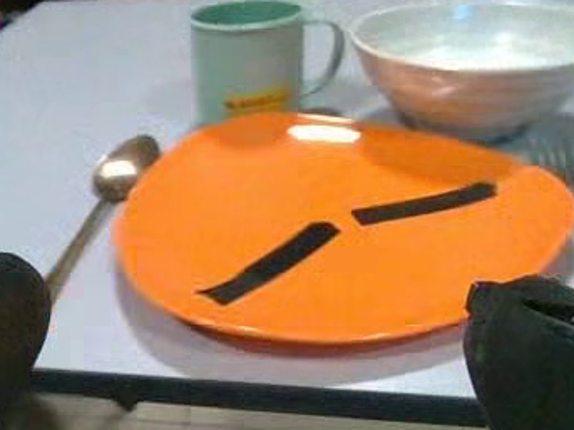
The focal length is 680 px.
The distance between the lens and pixel [512, 392] is 9.0cm.
The distance between the lens and pixel [409, 360] is 29.6cm.
The estimated depth of pixel [89, 248] from the camera is 36.7cm.
The camera sees pixel [489, 345] at a depth of 9.7cm.
The nearer to the camera, of pixel [400, 199] and pixel [300, 320], is pixel [300, 320].
Pixel [255, 184] is at a depth of 41.7cm.
